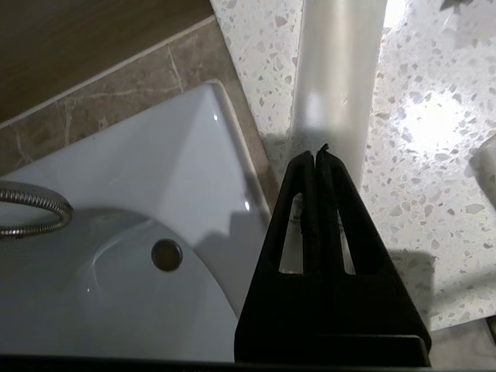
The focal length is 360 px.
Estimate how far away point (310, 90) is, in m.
0.14
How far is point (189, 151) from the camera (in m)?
0.45
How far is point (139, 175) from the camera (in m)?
0.47
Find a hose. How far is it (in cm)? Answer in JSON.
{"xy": [64, 212], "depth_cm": 48.4}
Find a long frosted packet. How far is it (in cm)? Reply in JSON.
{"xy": [337, 61], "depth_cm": 14.2}
